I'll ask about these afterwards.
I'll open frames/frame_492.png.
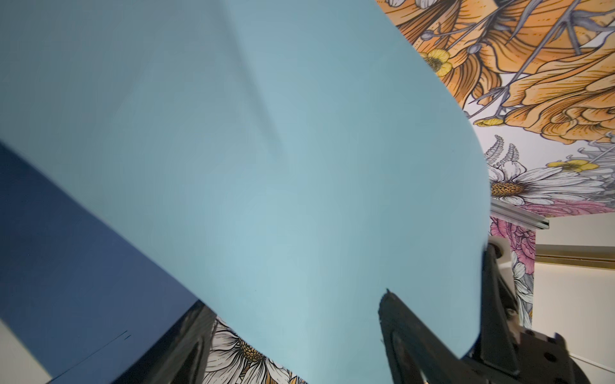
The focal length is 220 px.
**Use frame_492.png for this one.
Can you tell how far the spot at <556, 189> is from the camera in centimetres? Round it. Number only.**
54

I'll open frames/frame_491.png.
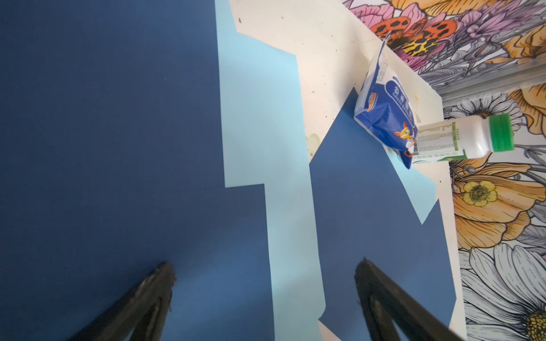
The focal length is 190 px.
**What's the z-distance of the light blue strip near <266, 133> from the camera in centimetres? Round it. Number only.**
14

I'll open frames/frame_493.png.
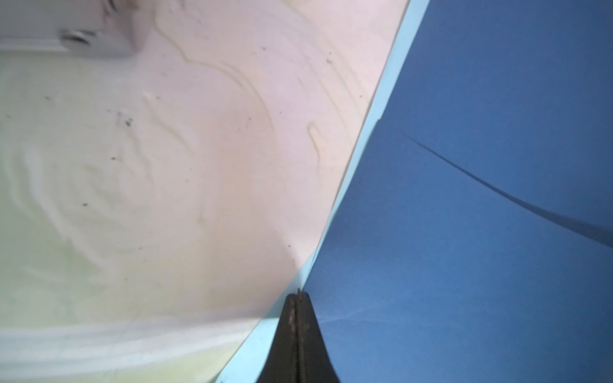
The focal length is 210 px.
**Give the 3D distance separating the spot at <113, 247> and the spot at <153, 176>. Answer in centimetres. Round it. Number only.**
3

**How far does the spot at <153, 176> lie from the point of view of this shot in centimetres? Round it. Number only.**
8

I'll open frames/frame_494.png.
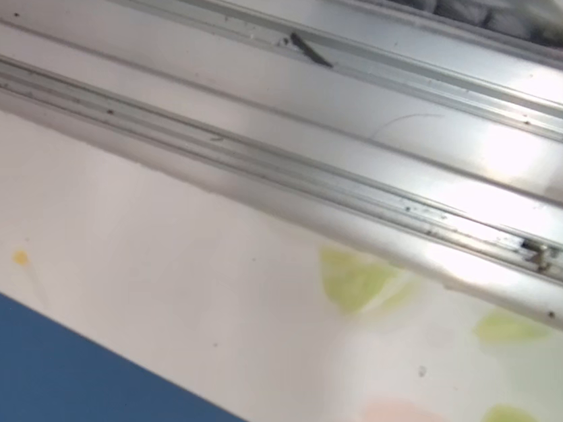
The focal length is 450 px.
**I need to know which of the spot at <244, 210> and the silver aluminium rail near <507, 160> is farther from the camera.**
silver aluminium rail near <507, 160>

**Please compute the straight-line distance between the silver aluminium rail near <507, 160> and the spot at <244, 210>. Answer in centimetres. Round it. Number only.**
9

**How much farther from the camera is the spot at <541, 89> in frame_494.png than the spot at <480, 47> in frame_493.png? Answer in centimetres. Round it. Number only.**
7

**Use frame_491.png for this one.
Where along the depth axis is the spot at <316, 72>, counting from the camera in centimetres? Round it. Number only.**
18

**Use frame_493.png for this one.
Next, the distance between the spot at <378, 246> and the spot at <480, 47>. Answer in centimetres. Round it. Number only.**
10

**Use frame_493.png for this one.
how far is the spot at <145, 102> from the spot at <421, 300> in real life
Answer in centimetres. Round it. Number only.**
15

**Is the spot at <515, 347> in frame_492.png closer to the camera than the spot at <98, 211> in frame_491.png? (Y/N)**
N

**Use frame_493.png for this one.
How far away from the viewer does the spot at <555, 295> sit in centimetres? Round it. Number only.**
14

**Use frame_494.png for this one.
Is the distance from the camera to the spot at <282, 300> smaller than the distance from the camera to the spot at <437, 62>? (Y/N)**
Y

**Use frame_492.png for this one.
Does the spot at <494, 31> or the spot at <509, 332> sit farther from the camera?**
spot at <494, 31>

